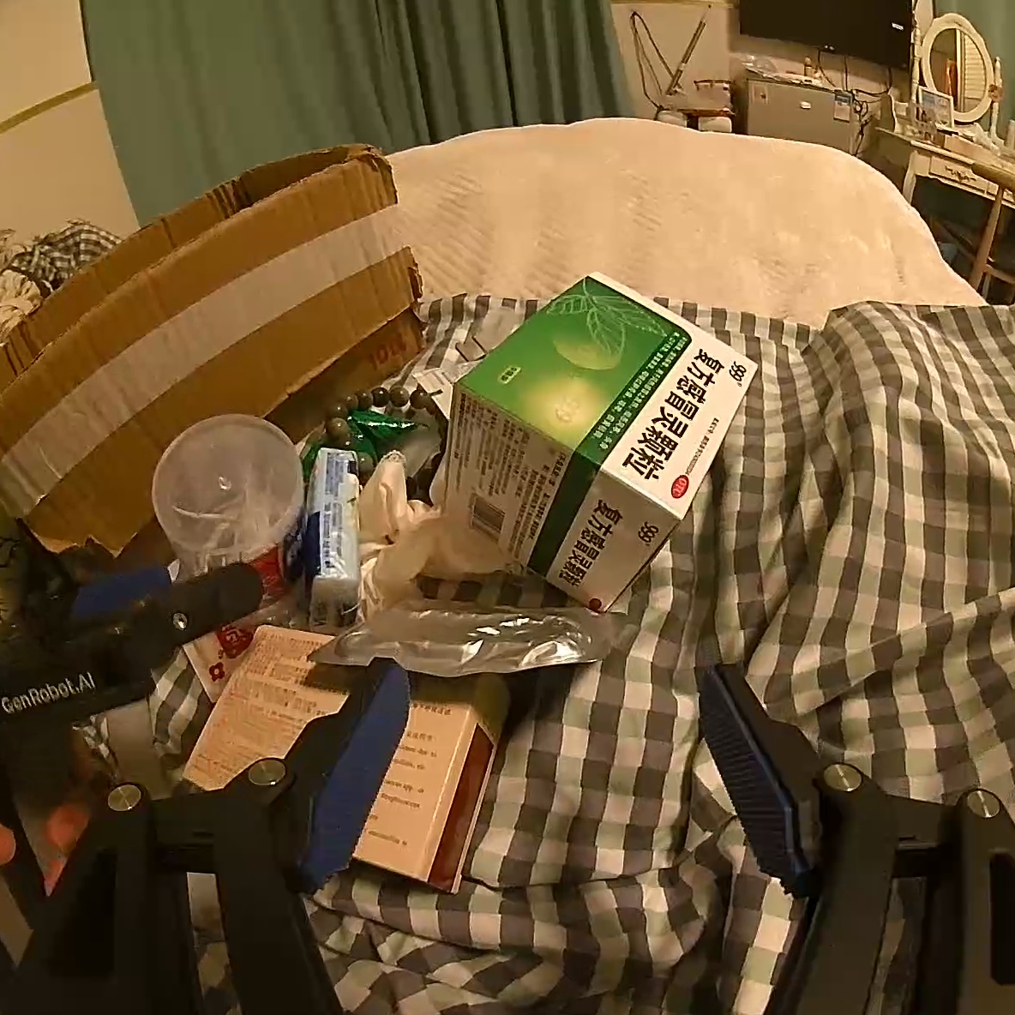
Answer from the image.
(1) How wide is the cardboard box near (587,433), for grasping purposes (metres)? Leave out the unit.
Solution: 0.074
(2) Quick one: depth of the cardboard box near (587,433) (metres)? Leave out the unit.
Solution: 0.148
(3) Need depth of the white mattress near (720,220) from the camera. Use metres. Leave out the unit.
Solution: 0.396
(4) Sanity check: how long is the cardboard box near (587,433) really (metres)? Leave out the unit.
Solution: 0.110
